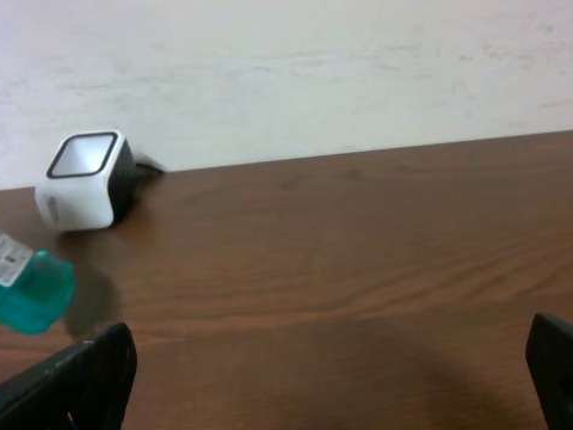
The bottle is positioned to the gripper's left.
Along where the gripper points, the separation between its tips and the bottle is 14 cm.
